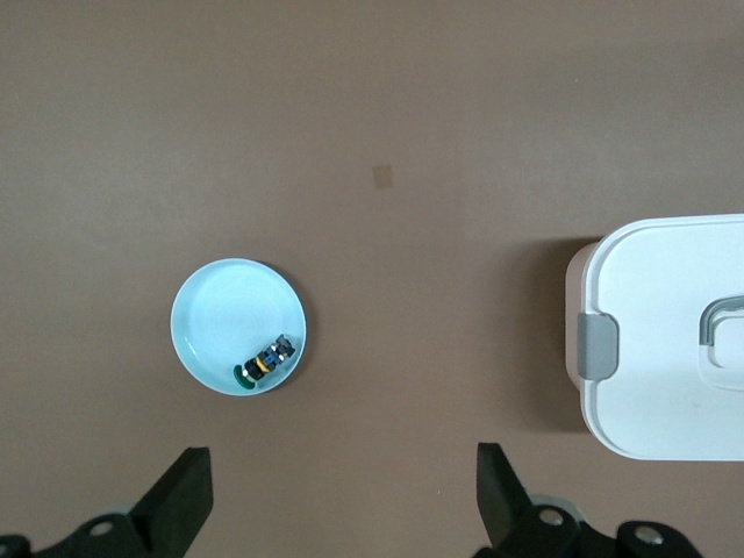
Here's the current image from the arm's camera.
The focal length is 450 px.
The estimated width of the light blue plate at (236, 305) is 18.2 cm.
